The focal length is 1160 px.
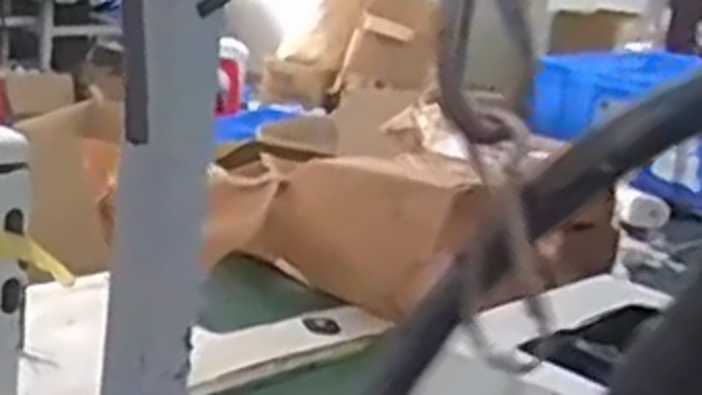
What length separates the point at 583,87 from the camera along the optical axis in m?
2.305

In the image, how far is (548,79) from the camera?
91.62 inches

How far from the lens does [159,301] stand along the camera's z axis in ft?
1.750

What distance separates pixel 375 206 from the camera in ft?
4.836

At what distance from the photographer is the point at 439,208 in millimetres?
1429

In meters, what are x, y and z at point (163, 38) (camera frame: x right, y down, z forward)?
(-0.084, -0.071, 0.510)

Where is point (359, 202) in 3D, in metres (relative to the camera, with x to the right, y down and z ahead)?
(0.009, 0.006, 1.482)

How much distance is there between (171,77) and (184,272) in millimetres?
92

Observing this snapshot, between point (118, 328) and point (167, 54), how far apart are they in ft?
0.424

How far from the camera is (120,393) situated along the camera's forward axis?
53.6cm

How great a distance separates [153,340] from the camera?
532 mm

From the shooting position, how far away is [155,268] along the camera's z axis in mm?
536

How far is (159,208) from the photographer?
1.755 ft

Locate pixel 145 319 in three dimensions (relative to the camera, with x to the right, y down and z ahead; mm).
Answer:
(-95, 57, 532)
